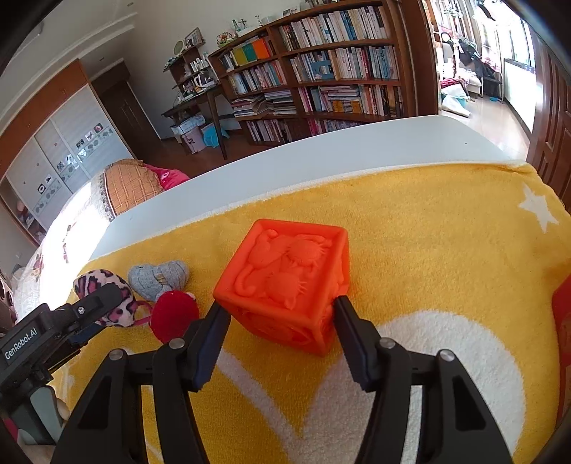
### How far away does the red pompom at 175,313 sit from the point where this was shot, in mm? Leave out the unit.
134

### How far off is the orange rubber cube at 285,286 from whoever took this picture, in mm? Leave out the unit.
96

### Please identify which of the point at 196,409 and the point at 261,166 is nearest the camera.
point at 196,409

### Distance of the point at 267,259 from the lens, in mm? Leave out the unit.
109

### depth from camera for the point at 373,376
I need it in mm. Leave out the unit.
61

